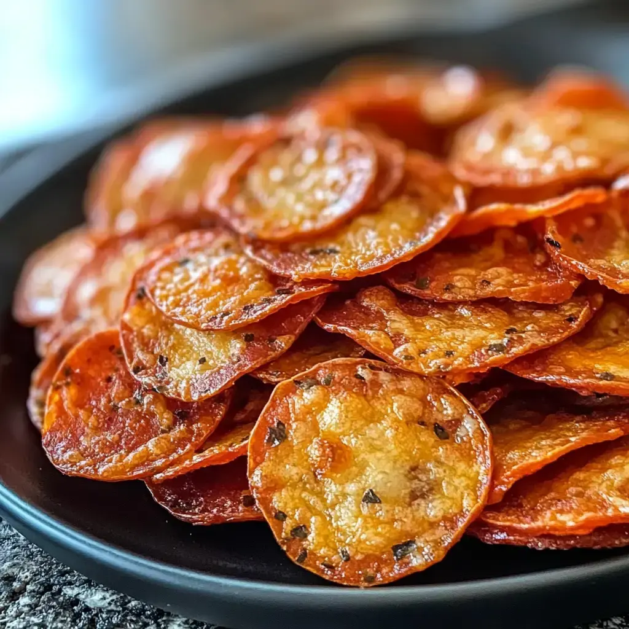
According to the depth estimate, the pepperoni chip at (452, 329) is 17 centimetres from the camera.
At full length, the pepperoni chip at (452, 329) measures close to 4 centimetres.
